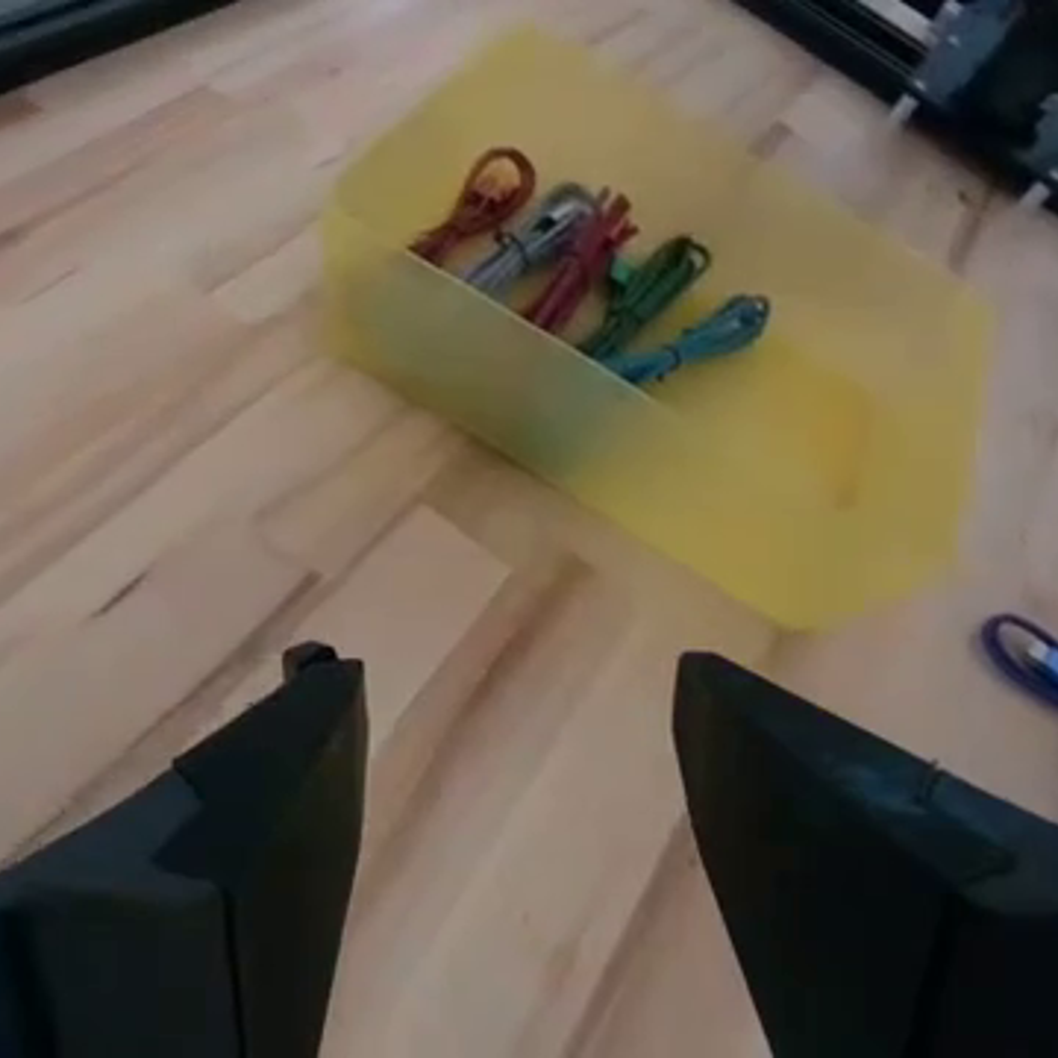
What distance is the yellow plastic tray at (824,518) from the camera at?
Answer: 31.2cm
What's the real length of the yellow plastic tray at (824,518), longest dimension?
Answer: 25.8cm
